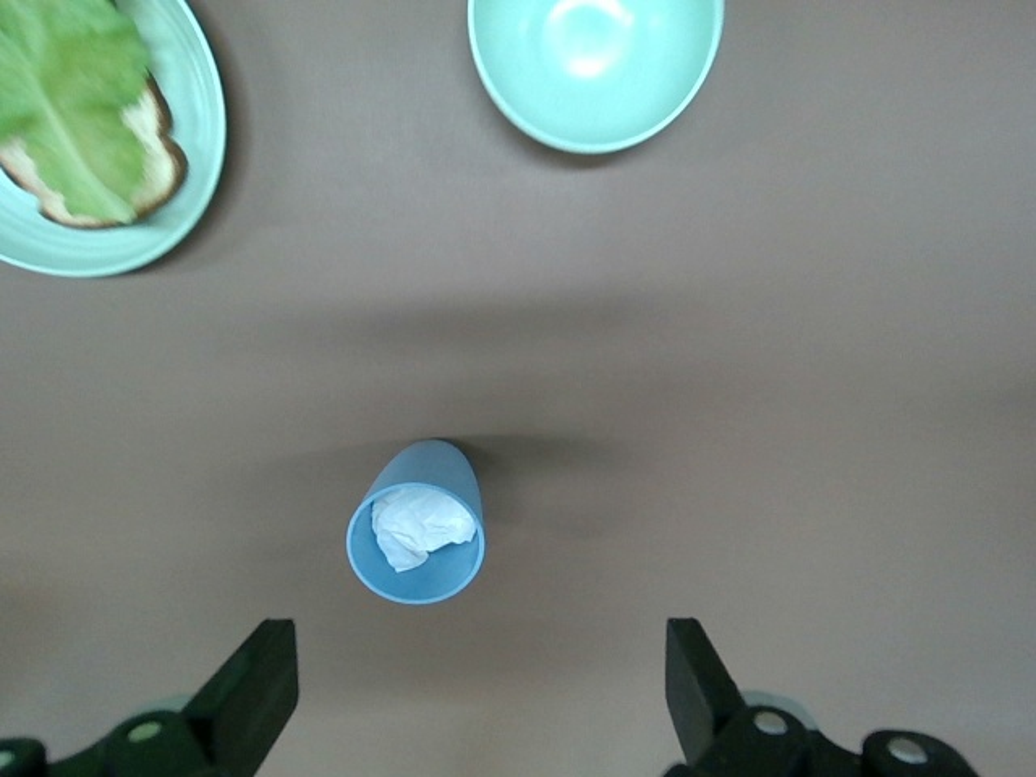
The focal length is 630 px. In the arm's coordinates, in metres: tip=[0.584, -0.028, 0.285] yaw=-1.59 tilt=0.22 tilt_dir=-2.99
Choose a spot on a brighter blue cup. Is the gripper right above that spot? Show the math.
Brighter blue cup: at (433, 462)
Where the gripper would land: (491, 362)
Offset right in the picture ≈ -0.038 m
Offset up in the picture ≈ -0.050 m
Picture right, in the arm's axes = (cos(yaw), sin(yaw)) = (cos(-1.59), sin(-1.59)) = (-0.019, -1.000)
Picture up, in the arm's axes = (-sin(yaw), cos(yaw)) = (1.000, -0.019)
Move = offset right × picture right + offset up × picture up = -0.038 × (-0.019, -1.000) + (-0.050) × (1.000, -0.019) = (-0.049, 0.039) m
Goal = tip + move = (0.584, -0.028) + (-0.049, 0.039) = (0.535, 0.011) m
Length of the move = √((-0.049)² + 0.039²) = 0.063 m
Lined up (within 0.02 m)? 0.063 ≥ 0.02, so no
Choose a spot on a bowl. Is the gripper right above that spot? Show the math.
Bowl: at (591, 76)
Where the gripper would land: (491, 362)
Offset right in the picture ≈ 0.068 m
Offset up in the picture ≈ 0.178 m
Picture right, in the arm's axes = (cos(yaw), sin(yaw)) = (cos(-1.59), sin(-1.59)) = (-0.019, -1.000)
Picture up, in the arm's axes = (-sin(yaw), cos(yaw)) = (1.000, -0.019)
Move = offset right × picture right + offset up × picture up = 0.068 × (-0.019, -1.000) + 0.178 × (1.000, -0.019) = (0.177, -0.071) m
Goal = tip + move = (0.584, -0.028) + (0.177, -0.071) = (0.761, -0.099) m
Length of the move = √(0.177² + (-0.071)²) = 0.191 m
Lined up (within 0.02 m)? 0.191 ≥ 0.02, so no
